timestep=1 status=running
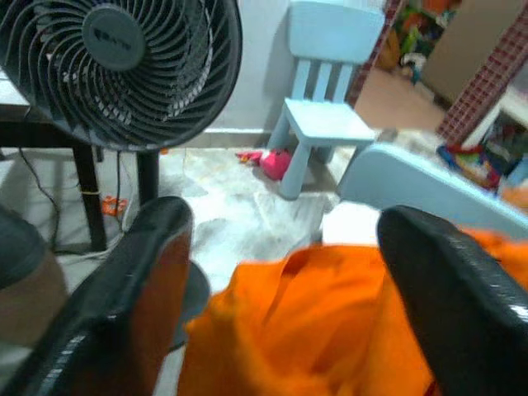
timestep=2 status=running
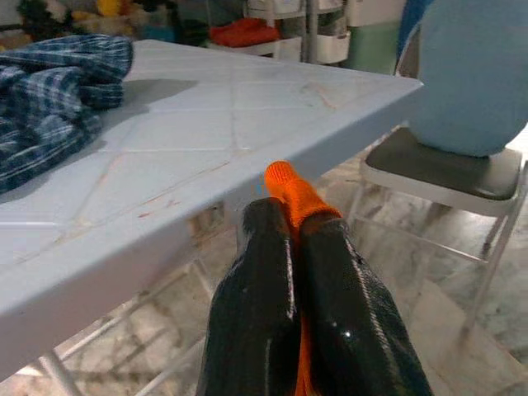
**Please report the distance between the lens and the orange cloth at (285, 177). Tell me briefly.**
Approximately 0.1 m.

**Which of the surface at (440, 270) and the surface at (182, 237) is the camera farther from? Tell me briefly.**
Looks like the surface at (440, 270).

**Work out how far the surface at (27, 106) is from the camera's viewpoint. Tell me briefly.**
Approximately 0.3 m.

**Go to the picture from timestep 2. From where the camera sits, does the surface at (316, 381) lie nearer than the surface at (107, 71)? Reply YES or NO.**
YES.

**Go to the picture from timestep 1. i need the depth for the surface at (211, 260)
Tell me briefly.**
1.1 m from the camera.

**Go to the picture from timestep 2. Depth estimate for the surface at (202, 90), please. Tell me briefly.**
0.5 m.

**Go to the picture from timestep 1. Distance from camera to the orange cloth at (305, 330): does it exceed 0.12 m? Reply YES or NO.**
YES.

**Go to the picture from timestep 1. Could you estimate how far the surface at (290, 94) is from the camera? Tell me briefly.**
The depth is 1.4 m.

